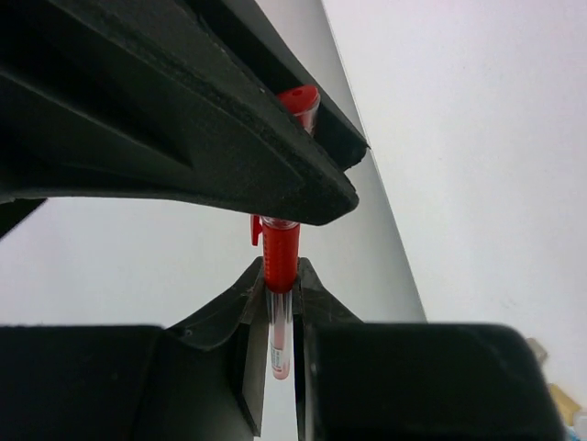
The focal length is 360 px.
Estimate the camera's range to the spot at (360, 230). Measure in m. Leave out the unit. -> 0.677
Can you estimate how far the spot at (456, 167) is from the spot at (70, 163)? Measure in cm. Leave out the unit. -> 39.8
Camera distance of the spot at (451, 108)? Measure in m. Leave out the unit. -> 0.376
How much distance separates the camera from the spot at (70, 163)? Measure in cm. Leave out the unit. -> 8.0
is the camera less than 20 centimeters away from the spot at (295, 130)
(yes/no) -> Yes.
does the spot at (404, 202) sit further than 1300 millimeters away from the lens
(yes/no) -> No.
